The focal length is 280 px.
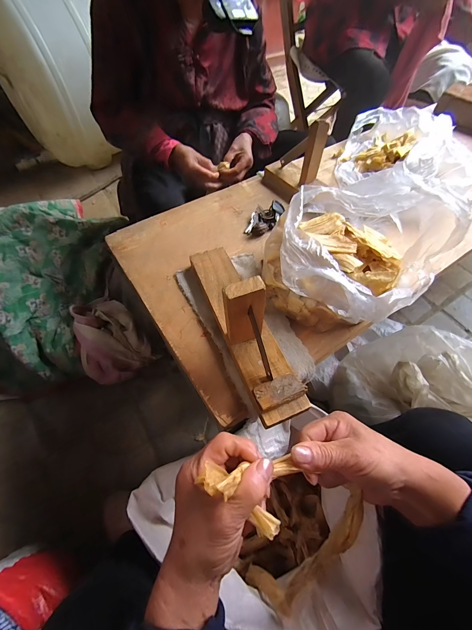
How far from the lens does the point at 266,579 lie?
452mm

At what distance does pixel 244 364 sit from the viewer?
344 millimetres

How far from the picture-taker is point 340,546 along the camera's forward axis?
0.29 m

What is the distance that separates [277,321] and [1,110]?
6.125ft

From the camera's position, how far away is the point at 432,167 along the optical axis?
0.52 metres

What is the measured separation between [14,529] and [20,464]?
139 mm

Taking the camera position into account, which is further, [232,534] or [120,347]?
[120,347]

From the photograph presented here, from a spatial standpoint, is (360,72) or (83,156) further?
(83,156)

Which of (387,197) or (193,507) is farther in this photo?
(387,197)

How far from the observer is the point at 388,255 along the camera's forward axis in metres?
0.39

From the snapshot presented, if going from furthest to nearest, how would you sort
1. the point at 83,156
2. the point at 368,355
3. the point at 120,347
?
the point at 83,156 → the point at 120,347 → the point at 368,355

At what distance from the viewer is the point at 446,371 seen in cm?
55.2

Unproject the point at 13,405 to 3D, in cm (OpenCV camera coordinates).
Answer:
(-63.8, 25.9, 79.2)

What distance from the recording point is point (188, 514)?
0.22 m

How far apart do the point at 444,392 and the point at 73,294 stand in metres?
1.01

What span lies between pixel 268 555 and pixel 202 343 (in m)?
0.45

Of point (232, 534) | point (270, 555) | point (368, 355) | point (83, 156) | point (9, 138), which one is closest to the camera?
point (232, 534)

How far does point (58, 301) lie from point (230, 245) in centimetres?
64.1

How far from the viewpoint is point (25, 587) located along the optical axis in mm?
425

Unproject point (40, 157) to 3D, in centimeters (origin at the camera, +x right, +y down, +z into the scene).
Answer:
(-94.6, -76.2, 133.6)

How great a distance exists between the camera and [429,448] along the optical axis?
344mm

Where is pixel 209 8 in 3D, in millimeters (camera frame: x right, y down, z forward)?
(-45, -526, 475)

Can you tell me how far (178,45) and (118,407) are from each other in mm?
895
